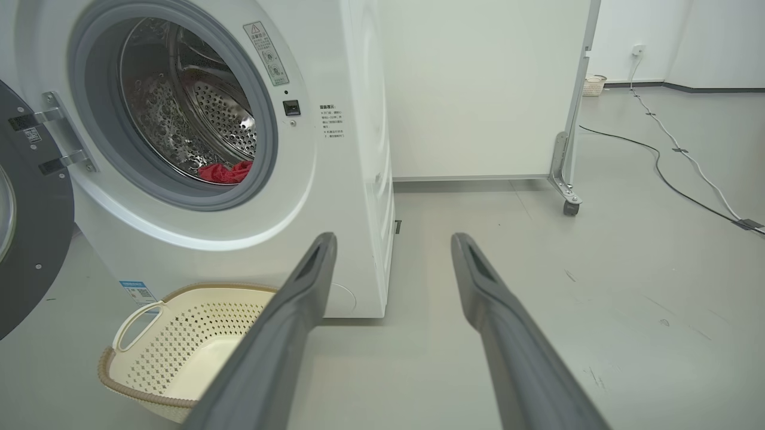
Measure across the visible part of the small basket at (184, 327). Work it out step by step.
Real size ~ 22.0 cm
Opposite edges: (134, 399), (216, 283)
Size in pixels = sqrt((216 - 134)**2 + (399 - 283)**2) = 142 px
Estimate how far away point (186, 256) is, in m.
0.541
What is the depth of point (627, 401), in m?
0.443
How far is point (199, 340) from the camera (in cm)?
59.1
